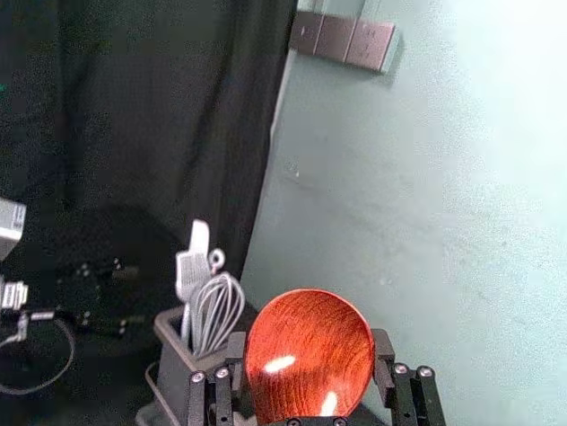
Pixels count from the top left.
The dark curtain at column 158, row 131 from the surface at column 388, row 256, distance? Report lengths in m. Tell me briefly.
The distance is about 0.62 meters.
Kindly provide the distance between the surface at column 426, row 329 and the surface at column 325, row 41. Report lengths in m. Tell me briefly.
Estimated: 0.68 meters.
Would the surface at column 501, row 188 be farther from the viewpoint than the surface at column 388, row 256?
No
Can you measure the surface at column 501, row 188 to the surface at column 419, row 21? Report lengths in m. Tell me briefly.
Somewhere around 0.36 meters.
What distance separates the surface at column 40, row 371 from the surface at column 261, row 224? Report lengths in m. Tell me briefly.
roughly 0.68 meters
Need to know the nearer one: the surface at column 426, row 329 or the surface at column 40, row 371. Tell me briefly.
the surface at column 40, row 371
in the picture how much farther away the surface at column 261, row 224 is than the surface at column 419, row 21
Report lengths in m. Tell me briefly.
Just about 0.38 meters.
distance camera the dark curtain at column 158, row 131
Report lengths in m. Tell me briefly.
Somewhere near 0.86 meters.
